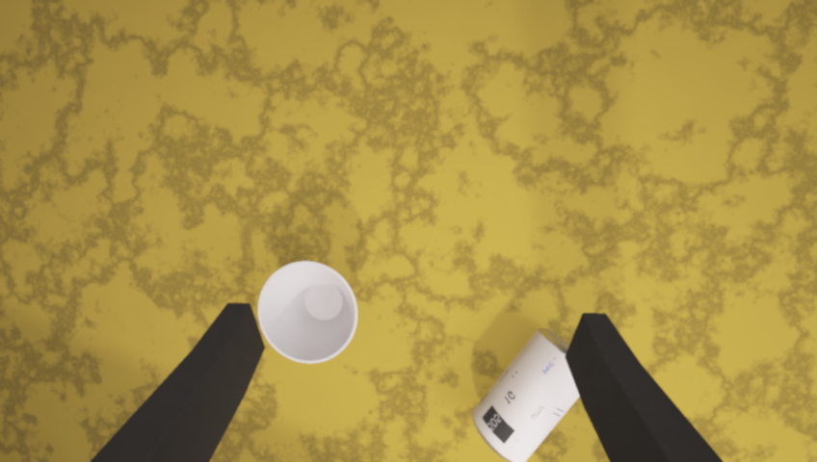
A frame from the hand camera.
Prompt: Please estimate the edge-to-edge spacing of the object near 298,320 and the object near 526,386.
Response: 15.0 cm

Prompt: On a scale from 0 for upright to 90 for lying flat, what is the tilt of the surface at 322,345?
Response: 29 degrees

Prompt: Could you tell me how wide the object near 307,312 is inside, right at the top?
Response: 10.1 cm

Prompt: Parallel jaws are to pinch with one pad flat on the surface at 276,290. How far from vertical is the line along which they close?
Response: 61 degrees

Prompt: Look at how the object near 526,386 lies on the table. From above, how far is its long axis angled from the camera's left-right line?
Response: 54 degrees

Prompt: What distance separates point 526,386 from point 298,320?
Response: 25.1 cm

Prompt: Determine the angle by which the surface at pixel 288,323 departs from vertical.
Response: 29 degrees

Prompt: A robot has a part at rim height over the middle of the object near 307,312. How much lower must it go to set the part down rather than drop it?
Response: 5.0 cm

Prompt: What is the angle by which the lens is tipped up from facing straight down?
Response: 7 degrees

